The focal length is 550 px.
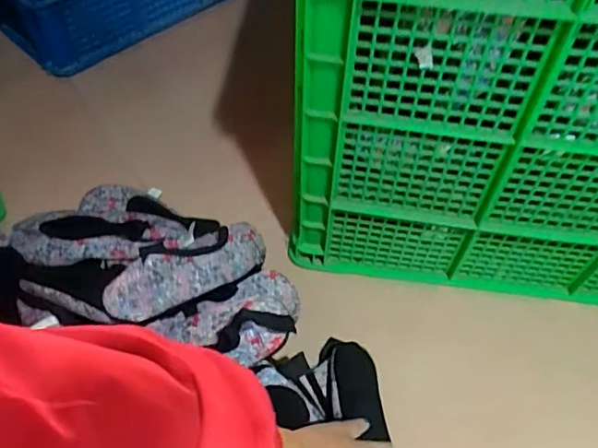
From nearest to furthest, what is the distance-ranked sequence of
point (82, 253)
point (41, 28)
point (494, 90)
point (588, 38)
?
1. point (588, 38)
2. point (494, 90)
3. point (82, 253)
4. point (41, 28)

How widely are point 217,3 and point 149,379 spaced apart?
40.96 inches

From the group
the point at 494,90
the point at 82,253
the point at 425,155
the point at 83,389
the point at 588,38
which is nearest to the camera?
the point at 83,389

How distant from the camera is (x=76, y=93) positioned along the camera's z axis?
3.449 feet

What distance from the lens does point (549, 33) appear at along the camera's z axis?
48.5 cm

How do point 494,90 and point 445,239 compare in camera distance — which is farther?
point 445,239

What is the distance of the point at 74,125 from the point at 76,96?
5.9 cm

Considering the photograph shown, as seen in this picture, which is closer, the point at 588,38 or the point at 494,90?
the point at 588,38

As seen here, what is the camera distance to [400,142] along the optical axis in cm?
60.5

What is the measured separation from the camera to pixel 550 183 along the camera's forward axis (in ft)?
2.036

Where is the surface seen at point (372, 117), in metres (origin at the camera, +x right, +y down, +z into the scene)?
(0.078, -0.114, 0.584)

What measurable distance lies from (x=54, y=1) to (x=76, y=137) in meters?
0.253

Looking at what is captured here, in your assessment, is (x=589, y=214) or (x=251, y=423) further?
(x=589, y=214)

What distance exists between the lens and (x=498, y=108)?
55.2cm

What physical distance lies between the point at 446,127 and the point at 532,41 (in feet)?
0.389

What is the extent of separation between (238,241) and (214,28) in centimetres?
65.1

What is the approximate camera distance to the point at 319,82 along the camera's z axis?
0.551 m

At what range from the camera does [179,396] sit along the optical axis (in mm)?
356

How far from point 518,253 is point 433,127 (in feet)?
0.859

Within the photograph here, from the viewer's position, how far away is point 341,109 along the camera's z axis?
570 mm

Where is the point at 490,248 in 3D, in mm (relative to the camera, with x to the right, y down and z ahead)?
(256, 33, 734)

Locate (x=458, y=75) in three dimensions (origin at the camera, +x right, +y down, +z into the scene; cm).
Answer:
(15.3, -14.4, 52.8)

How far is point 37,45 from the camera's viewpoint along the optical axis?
1078 millimetres
